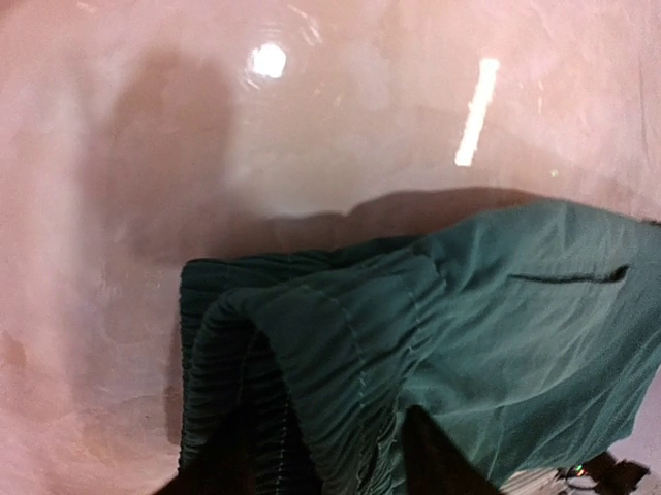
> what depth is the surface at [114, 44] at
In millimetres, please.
83 millimetres.
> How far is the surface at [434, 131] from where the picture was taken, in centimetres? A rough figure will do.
13 centimetres.
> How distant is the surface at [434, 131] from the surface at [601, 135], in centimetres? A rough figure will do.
12 centimetres.
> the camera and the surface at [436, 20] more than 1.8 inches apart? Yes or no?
Yes.
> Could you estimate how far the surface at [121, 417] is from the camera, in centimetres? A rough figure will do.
14 centimetres.
